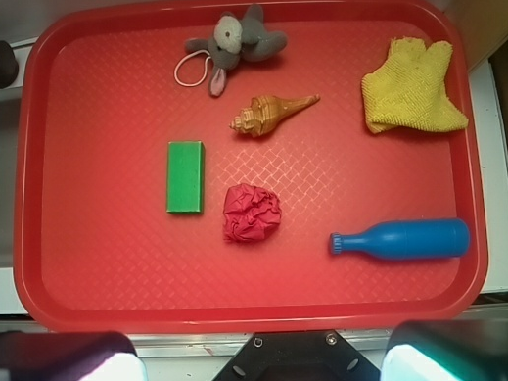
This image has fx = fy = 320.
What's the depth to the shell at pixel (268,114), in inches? 11.1 inches
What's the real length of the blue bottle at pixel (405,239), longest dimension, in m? 0.114 meters
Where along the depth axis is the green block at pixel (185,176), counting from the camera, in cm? 28.4 centimeters
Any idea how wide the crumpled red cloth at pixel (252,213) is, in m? 0.049 meters
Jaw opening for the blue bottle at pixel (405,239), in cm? 3.3 centimeters
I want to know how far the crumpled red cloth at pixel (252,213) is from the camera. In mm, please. 273 millimeters
